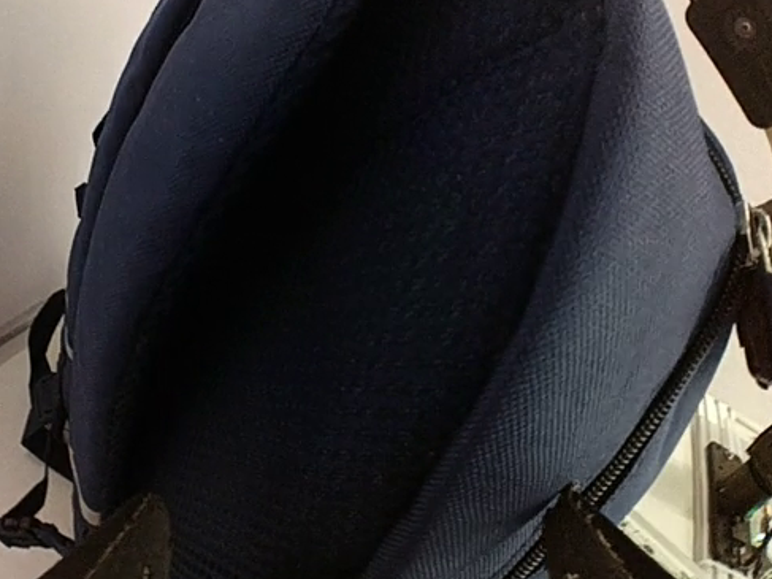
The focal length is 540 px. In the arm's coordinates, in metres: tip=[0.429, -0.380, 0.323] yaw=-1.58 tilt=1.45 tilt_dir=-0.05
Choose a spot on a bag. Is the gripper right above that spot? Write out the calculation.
Bag: pixel (411, 368)
Where the gripper would land: (365, 519)
Gap right in the image ≈ -0.004 m
Gap up in the image ≈ 0.009 m
Image right, in the arm's axes = (cos(yaw), sin(yaw)) = (cos(-1.58), sin(-1.58)) = (-0.009, -1.000)
Image up, in the arm's axes = (-sin(yaw), cos(yaw)) = (1.000, -0.009)
Move = gap right × image right + gap up × image up = -0.004 × (-0.009, -1.000) + 0.009 × (1.000, -0.009) = (0.009, 0.004) m
Goal = tip + move = (0.429, -0.380) + (0.009, 0.004) = (0.438, -0.376) m
Distance to move = √(0.009² + 0.004²) = 0.010 m
Lined up (within 0.02 m)? 0.010 < 0.02, so yes
